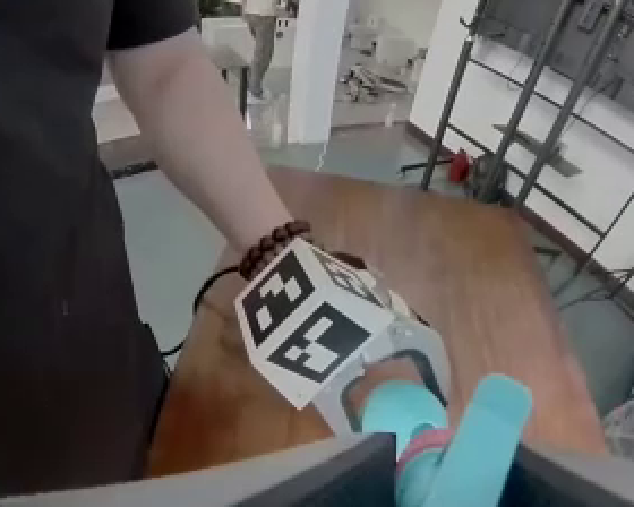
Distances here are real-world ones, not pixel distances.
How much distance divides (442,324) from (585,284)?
1.473m

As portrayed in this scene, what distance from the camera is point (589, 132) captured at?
1176 millimetres

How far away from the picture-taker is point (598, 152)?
3.819 feet

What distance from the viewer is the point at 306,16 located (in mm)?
1833

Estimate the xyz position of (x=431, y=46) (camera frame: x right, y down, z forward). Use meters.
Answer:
(0.684, -1.430, 2.062)

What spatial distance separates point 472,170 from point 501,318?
169.9 cm

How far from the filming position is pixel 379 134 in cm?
252.5

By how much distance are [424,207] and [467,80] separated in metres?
1.487

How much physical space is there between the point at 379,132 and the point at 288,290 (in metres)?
2.569

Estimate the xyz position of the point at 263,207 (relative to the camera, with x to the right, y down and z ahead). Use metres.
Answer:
(-0.046, -0.040, 0.309)

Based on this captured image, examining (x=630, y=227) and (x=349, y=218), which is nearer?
(x=349, y=218)

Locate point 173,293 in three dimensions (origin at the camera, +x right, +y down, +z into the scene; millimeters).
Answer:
(-620, 163, 1532)

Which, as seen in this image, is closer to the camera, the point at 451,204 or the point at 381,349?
the point at 381,349

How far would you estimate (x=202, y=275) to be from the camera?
160.3 centimetres

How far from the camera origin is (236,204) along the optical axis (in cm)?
30.7

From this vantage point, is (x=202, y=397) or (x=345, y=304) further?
(x=202, y=397)

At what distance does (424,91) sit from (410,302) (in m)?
2.204

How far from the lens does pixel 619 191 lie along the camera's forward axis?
1127 mm

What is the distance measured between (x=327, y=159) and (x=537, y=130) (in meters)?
1.290

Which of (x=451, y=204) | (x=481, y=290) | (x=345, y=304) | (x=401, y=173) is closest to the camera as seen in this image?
(x=345, y=304)

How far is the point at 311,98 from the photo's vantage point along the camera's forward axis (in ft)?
6.920

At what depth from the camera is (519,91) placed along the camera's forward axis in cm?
144.4

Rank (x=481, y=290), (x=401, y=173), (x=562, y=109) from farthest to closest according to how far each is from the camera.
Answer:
(x=401, y=173)
(x=562, y=109)
(x=481, y=290)
